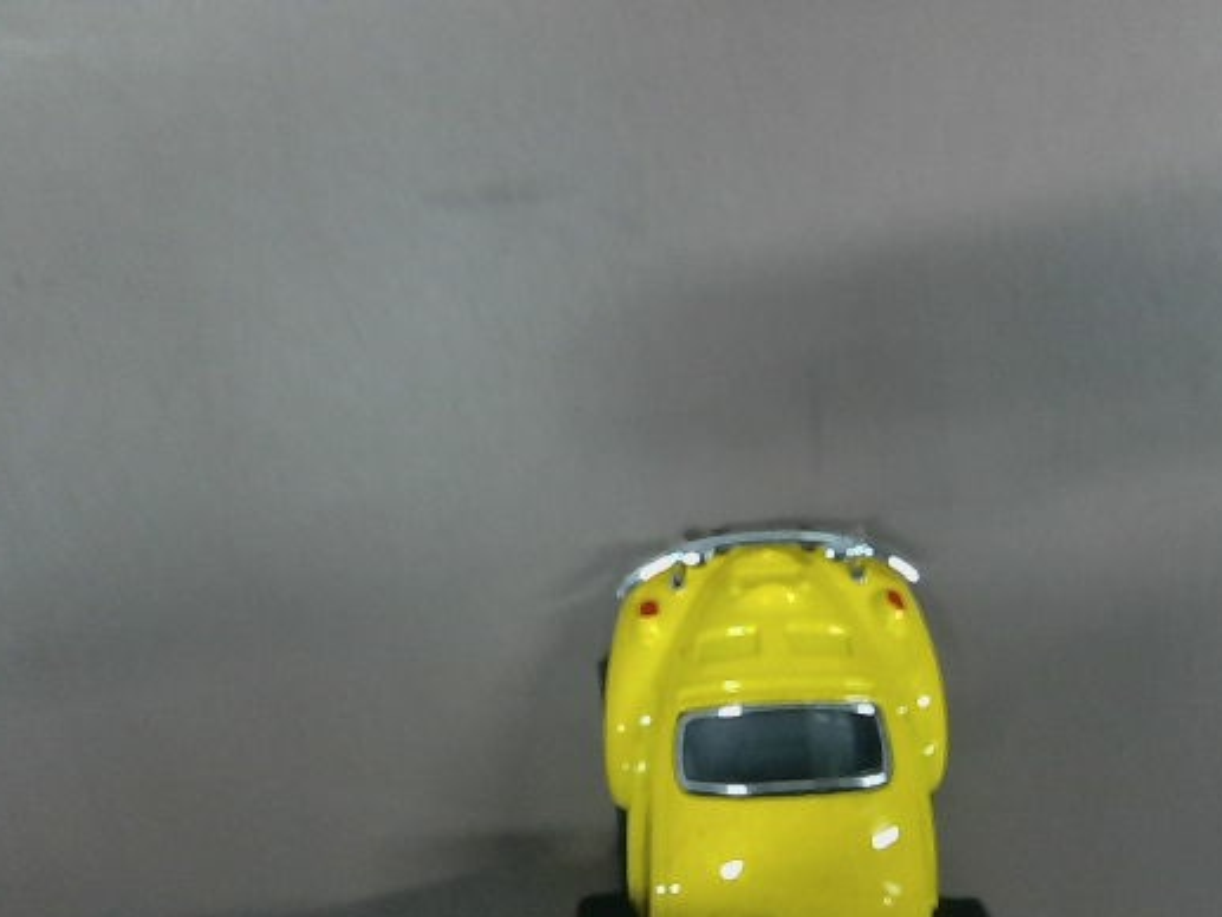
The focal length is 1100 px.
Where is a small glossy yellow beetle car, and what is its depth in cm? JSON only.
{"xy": [774, 696], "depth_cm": 14.1}
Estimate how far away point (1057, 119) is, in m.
0.151
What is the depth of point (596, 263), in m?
0.151
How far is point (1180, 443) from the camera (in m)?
0.163
